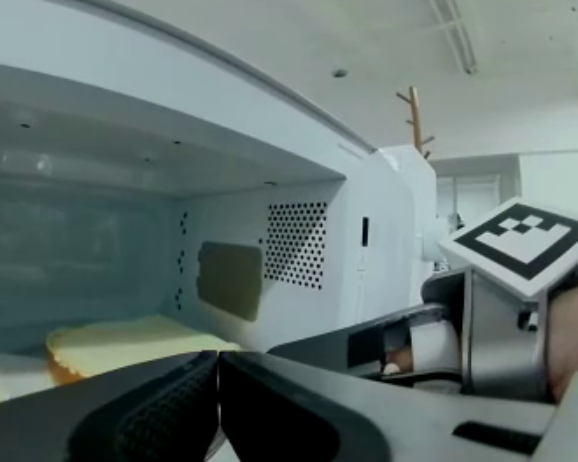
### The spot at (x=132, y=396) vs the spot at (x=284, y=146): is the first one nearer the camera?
yes

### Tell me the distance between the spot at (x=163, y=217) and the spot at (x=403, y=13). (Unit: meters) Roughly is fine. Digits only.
3.74

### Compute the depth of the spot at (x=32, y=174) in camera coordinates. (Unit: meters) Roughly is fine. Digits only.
0.18

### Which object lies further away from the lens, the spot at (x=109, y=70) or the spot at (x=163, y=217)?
spot at (x=163, y=217)

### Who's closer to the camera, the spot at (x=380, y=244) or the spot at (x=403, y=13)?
spot at (x=380, y=244)

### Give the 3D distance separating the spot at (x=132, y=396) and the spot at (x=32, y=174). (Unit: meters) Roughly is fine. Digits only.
0.27

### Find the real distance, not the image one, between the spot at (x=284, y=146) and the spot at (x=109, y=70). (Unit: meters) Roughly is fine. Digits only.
0.09

